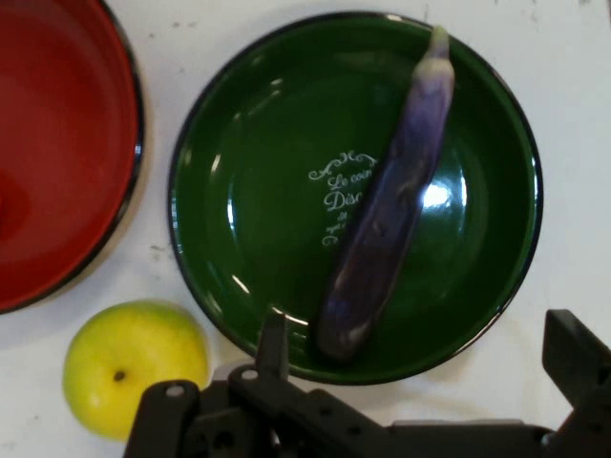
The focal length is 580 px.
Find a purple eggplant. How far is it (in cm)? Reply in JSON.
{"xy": [387, 211], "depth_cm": 33.8}
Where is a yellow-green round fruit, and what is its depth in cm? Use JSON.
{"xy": [135, 364], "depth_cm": 32.7}
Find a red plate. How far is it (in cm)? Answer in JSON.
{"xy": [57, 143], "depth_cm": 39.6}
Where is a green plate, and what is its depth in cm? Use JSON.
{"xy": [259, 200], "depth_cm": 38.3}
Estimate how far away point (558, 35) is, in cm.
36.3
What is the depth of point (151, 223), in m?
0.395
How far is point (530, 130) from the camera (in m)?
0.335
